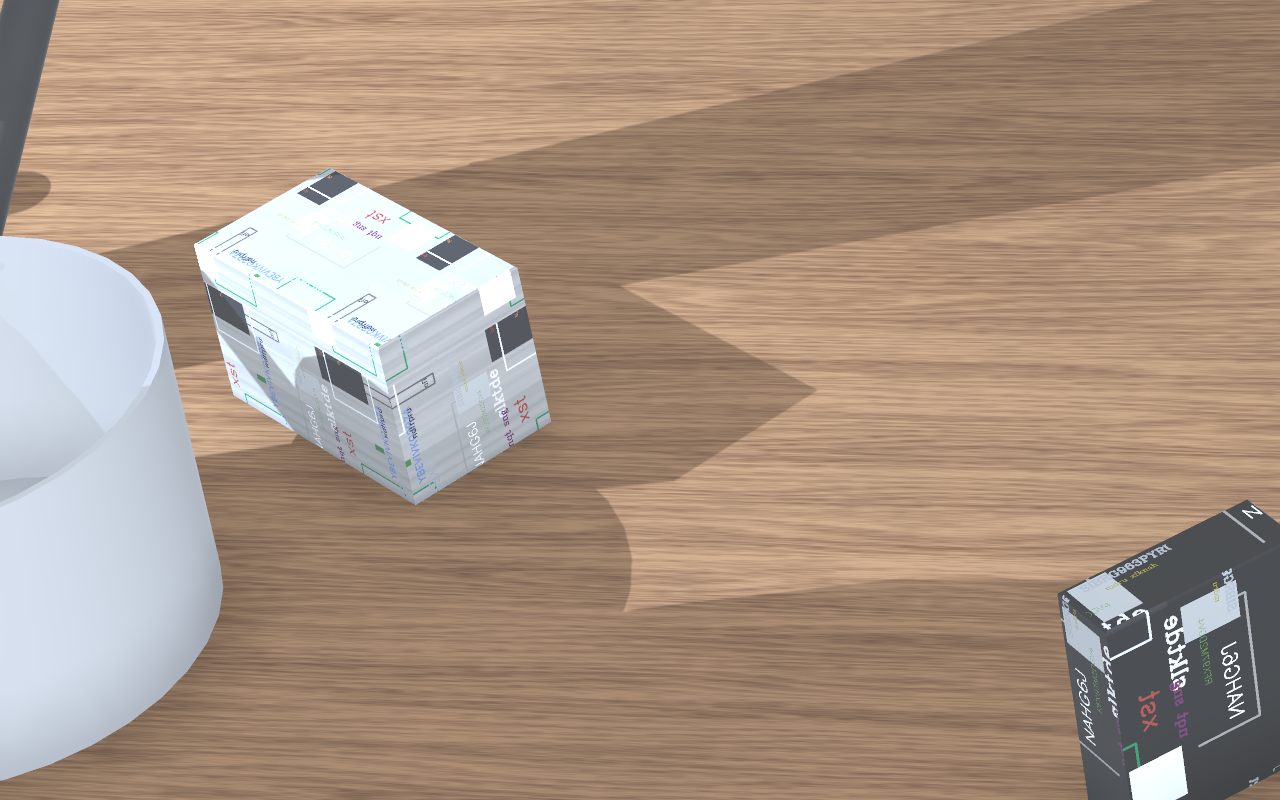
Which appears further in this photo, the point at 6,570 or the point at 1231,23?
the point at 1231,23

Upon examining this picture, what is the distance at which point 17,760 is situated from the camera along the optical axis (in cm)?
177.0

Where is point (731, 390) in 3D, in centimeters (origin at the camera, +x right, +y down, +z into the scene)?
(3.6, -0.4, 190.0)

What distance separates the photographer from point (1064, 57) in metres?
2.06

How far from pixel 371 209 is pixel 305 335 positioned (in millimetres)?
67

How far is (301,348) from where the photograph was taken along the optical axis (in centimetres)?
188.3

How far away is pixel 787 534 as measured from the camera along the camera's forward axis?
1.82 metres

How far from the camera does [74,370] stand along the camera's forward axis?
6.189 feet

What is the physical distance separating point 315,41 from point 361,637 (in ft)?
1.49

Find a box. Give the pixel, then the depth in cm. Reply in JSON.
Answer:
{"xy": [374, 334], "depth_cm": 183.8}

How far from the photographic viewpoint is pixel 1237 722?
1634 mm

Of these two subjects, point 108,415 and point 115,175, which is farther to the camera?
point 115,175

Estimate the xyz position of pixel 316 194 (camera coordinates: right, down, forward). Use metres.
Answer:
(-0.129, -0.082, 1.930)

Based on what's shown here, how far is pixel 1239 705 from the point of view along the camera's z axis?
1631 mm

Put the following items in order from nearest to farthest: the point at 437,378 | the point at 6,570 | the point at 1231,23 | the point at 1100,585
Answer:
the point at 1100,585, the point at 6,570, the point at 437,378, the point at 1231,23

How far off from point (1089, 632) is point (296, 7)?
2.407 ft

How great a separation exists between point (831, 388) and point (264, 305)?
224mm

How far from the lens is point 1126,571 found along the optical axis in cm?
161.0
